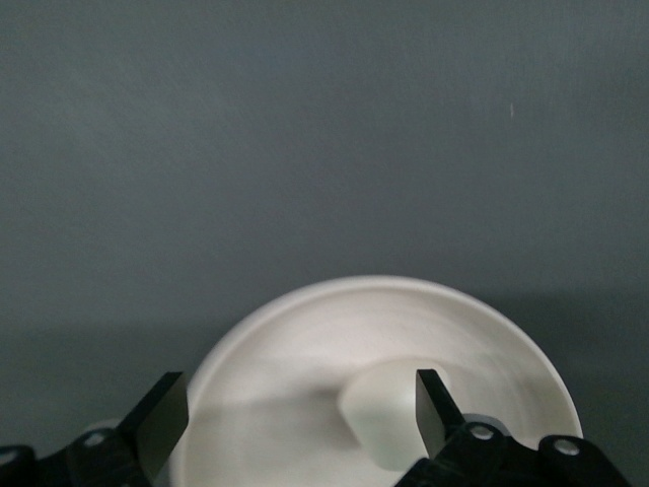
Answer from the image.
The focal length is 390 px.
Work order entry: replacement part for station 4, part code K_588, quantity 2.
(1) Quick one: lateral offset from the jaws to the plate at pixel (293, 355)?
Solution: 0.7 cm left.
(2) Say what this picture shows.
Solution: A robot gripper is positioned over a round white dish that holds a pale, smooth object, all on a plain dark grey surface.
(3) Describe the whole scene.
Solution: A plain dark grey surface fills most of the view, with a round white dish partly cut off at the bottom edge. A pale, smooth object sits inside the dish. Two black gripper fingers reach in from the lower corners, and the dish looks slightly blurry.
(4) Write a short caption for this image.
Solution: Gripper above a white dish
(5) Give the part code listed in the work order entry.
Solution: The part code is K_588.
